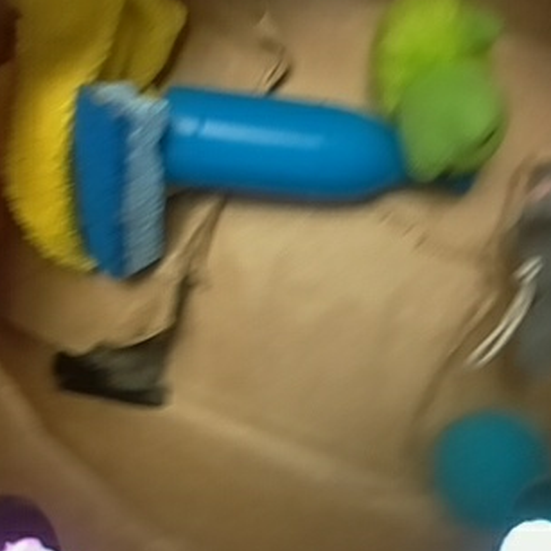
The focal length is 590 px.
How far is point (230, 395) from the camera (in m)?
0.237
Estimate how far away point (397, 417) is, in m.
0.230
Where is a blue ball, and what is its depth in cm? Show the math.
Location: (490, 463)
Opposite edges: (446, 507), (524, 420)
Size in the image = sqrt((524 - 446)**2 + (507 - 420)**2) = 117 px
Actual size ~ 3.9 cm
Depth = focal length * actual size / size in the image = 590 * 3.9 / 117 = 19.7 cm
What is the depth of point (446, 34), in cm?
17.6
